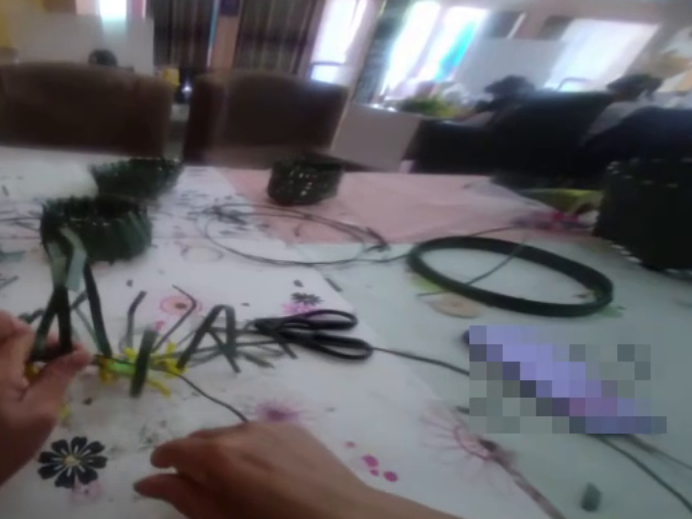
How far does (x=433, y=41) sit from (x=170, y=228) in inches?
257.10

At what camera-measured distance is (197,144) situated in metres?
1.68

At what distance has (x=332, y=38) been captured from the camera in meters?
5.92

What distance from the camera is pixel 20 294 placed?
0.41m

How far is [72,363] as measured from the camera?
0.678ft

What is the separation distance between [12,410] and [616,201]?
3.711ft

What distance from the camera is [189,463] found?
0.18 metres

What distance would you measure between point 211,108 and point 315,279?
4.540 ft

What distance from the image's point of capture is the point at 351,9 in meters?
5.43

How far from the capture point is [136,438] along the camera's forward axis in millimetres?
278

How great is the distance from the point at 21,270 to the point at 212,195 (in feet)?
1.71

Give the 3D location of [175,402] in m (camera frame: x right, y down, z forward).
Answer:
(-0.139, 0.165, 0.327)

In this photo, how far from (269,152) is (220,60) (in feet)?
12.86

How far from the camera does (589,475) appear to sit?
1.324 feet

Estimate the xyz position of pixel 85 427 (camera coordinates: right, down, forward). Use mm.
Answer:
(-194, 176, 267)

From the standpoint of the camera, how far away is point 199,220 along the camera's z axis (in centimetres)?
75.1

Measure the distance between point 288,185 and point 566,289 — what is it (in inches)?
21.14

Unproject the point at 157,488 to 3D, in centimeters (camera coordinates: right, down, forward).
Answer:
(-8.9, 15.6, 18.1)
